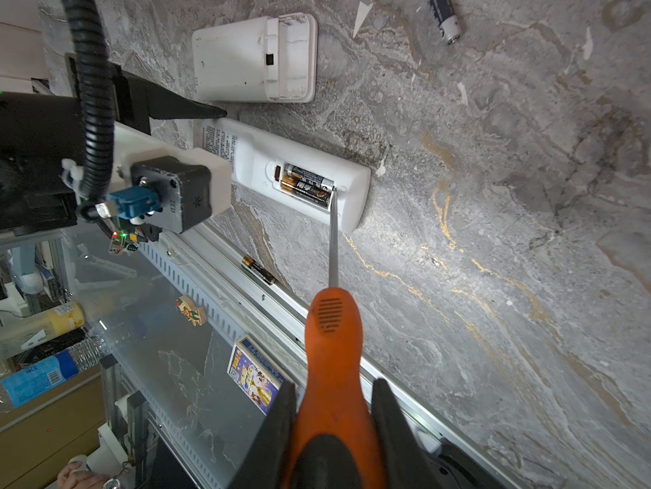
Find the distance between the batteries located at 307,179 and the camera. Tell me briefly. The camera sees the batteries located at 307,179 at a depth of 0.213 meters.
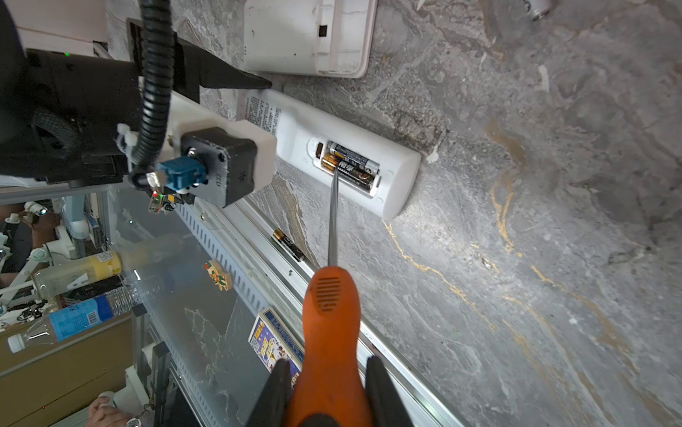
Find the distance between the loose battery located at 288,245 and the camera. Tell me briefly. The camera sees the loose battery located at 288,245 at a depth of 0.285 meters.
